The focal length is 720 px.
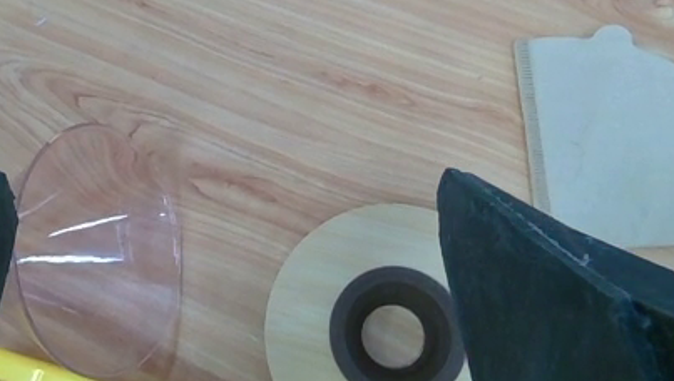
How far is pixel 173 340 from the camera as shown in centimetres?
36.4

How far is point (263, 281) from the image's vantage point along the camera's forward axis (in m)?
0.37

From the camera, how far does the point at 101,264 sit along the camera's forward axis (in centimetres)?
37.2

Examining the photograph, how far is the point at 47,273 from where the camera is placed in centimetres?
37.0

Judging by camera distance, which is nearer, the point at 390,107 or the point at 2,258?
the point at 2,258

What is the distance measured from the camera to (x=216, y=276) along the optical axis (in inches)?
14.63

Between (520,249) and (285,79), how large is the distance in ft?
0.97

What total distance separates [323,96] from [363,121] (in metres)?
0.03

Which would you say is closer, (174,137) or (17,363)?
(17,363)

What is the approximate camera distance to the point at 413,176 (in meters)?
0.39

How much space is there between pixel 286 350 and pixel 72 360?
0.369ft

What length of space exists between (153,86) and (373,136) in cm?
12.6

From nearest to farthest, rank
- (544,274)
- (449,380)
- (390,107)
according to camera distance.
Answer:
(544,274)
(449,380)
(390,107)

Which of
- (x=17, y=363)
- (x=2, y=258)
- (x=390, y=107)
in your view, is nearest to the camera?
(x=2, y=258)

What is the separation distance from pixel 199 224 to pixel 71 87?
11.2 cm

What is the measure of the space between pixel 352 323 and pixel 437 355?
4.0 centimetres

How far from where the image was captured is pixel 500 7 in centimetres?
40.7

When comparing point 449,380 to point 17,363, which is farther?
point 449,380

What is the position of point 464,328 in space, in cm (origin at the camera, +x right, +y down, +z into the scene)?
(2.3, 2.5, 14.1)

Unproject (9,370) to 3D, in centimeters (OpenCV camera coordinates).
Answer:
(-14.0, 7.7, 29.9)

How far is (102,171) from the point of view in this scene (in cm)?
38.3

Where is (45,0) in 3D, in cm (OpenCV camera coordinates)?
(-17.6, -11.4, 40.6)

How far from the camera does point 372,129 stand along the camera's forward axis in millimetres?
390
